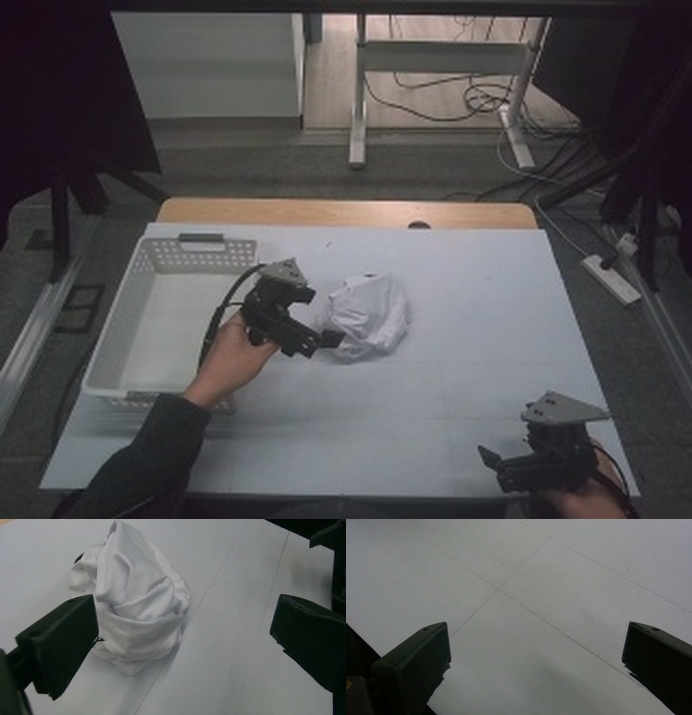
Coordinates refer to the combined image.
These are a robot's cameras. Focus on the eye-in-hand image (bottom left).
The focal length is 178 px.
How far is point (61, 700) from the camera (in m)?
0.165
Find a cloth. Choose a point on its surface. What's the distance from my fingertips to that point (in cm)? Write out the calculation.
Where the fingertips would meet: at (180, 609), depth ≈ 10.8 cm
Cloth: at (135, 608), depth ≈ 13.5 cm
Forward = object depth - fingertip depth = 13.5 - 10.8 = 2.7 cm
Right of the fingertips ≈ -3.4 cm
Down from the fingertips ≈ -0.2 cm
Total distance = √(forward² + right² + down²) = √(2.7² + (-3.4)² + (-0.2)²) = 4.3 cm
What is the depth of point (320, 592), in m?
0.322
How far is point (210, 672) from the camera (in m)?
0.206
